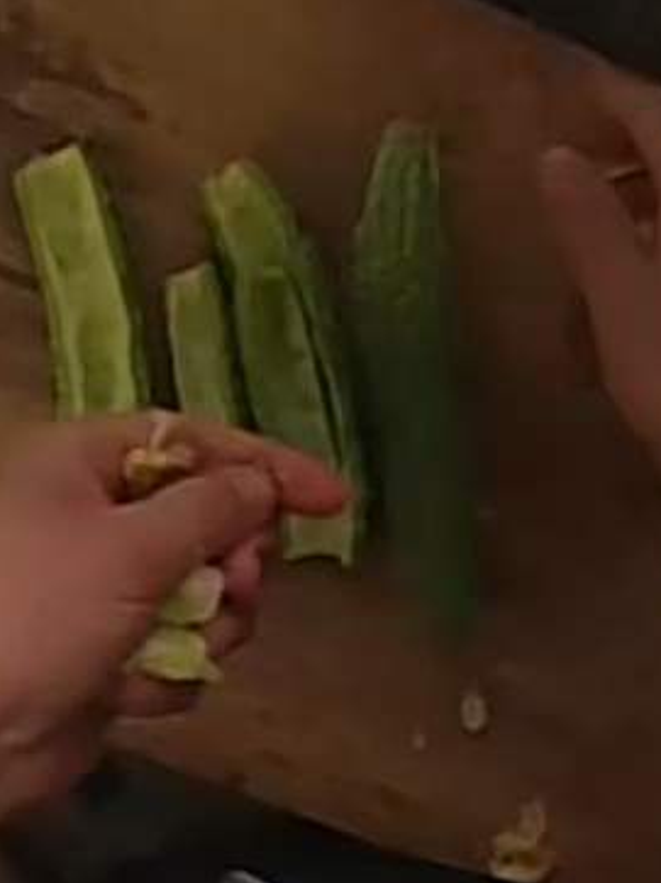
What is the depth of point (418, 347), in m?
0.551
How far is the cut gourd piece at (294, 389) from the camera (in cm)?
55.7
